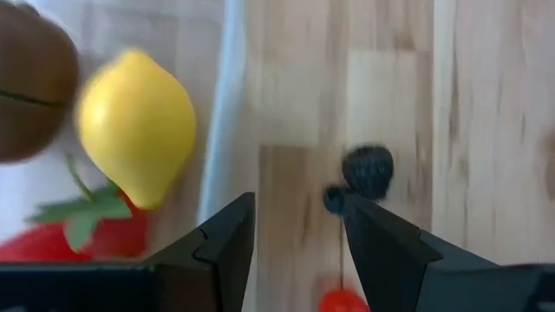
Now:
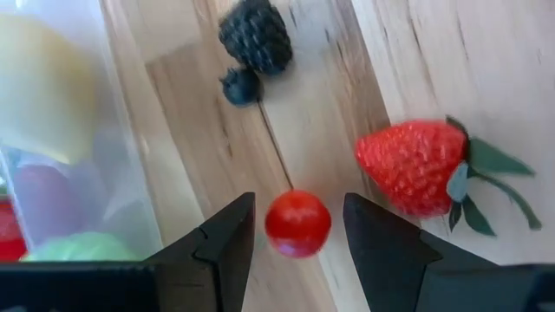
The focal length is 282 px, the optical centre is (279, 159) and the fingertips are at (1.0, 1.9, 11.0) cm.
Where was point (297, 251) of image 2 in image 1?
out of view
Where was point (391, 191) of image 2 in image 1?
out of view
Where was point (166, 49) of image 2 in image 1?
[283, 142]
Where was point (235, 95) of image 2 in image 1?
[333, 205]
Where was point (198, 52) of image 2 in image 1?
[309, 154]
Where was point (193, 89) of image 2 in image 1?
[293, 181]
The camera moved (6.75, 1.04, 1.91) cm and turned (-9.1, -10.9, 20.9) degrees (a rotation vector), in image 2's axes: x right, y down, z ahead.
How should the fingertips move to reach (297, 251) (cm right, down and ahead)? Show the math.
Match in image 1: out of view, so can't triangulate
Depth by eye ≈ 9.9 cm
Right of the camera = (x - centre x) · depth / focal length = (297 - 279) · 9.9 / 282 = 0.6 cm
Down from the camera = (y - centre y) · depth / focal length = (251 - 159) · 9.9 / 282 = 3.2 cm
Offset = (right, down, depth) - fingertips = (0.6, 3.2, 9.9) - (1.0, 1.9, 11.0) = (-0.4, 1.3, -1.1) cm
Would the fingertips close on that exact spot? yes
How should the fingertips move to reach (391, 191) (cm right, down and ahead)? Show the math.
Match in image 1: out of view, so can't triangulate
Depth by eye ≈ 9.0 cm
Right of the camera = (x - centre x) · depth / focal length = (391 - 279) · 9.0 / 282 = 3.6 cm
Down from the camera = (y - centre y) · depth / focal length = (191 - 159) · 9.0 / 282 = 1.0 cm
Offset = (right, down, depth) - fingertips = (3.6, 1.0, 9.0) - (1.0, 1.9, 11.0) = (2.6, -0.9, -2.0) cm
Would the fingertips close on that exact spot? maybe
